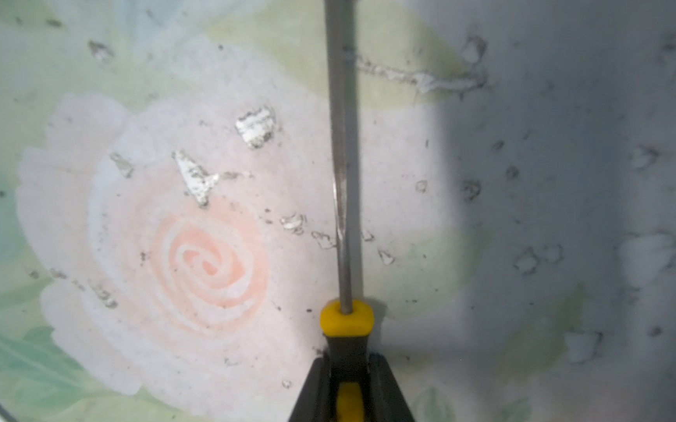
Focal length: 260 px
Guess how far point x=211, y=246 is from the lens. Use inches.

3.3

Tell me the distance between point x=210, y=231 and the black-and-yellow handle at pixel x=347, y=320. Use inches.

2.0

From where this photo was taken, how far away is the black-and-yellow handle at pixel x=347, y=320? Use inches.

3.3

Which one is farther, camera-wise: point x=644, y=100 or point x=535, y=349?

point x=535, y=349

